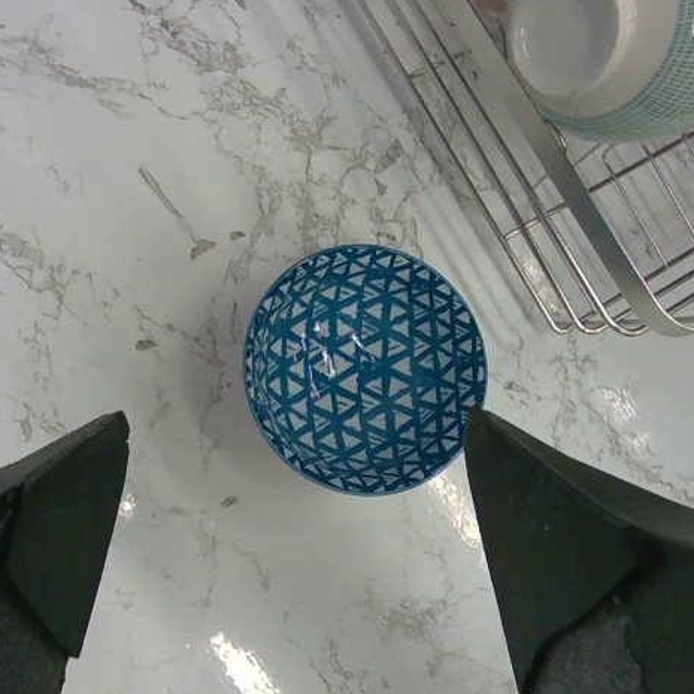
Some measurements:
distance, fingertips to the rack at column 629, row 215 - 33 cm
